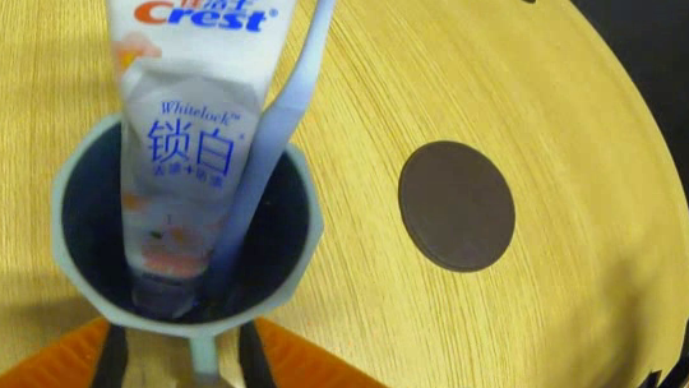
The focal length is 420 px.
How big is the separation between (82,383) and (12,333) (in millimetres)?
119

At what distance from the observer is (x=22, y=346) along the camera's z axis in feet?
0.502

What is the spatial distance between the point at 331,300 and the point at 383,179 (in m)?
0.092

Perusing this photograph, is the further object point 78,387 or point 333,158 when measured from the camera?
point 333,158

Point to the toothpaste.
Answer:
[192,96]

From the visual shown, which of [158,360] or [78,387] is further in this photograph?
[158,360]

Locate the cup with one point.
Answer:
(93,243)

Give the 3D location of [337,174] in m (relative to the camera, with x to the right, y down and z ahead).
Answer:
(-0.004, -0.014, 0.254)

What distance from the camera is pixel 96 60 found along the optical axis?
8.77 inches

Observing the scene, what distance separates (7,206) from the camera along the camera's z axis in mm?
172

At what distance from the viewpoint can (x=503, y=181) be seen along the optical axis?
12.02 inches

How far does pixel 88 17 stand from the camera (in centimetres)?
23.2

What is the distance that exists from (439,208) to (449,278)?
2.07 inches

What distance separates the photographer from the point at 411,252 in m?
0.254

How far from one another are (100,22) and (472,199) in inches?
12.24

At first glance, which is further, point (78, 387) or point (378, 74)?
point (378, 74)

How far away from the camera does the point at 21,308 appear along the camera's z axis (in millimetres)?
159

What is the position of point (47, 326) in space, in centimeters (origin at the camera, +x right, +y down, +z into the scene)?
(-14.5, 8.7, 16.3)

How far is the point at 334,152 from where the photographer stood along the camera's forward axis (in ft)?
0.851
